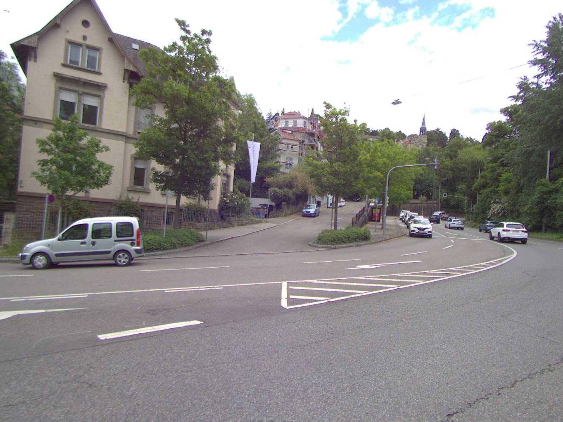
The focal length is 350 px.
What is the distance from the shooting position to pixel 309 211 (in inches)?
1648

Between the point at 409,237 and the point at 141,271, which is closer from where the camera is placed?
the point at 141,271

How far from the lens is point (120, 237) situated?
12362mm

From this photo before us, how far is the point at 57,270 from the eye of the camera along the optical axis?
34.1 ft

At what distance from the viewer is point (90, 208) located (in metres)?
22.7

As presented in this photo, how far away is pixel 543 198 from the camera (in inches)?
1475

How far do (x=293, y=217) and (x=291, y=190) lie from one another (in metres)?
6.08

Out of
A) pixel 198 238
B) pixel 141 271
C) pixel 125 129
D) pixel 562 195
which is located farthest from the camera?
pixel 562 195

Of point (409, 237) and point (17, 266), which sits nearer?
point (17, 266)

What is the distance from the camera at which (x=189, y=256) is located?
48.7 feet

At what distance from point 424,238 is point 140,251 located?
20.7 m

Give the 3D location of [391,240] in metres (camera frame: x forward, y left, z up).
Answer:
(24.42, -7.62, -1.94)

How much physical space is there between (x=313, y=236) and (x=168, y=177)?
1001 cm

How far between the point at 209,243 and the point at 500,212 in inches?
2045

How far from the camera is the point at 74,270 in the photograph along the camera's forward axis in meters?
10.4

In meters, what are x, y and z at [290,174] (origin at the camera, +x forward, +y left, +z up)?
(42.95, -1.05, 4.36)

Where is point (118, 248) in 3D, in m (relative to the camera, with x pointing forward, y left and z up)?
(12.29, 5.91, -1.29)

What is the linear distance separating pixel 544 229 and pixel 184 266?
1653 inches

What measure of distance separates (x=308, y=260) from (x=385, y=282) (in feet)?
14.5

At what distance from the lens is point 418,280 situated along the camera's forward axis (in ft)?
29.7

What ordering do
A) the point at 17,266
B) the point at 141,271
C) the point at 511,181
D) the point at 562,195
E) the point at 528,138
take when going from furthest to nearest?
the point at 511,181, the point at 528,138, the point at 562,195, the point at 17,266, the point at 141,271

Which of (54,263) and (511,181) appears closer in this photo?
(54,263)

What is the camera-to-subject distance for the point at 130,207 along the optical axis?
22702 millimetres
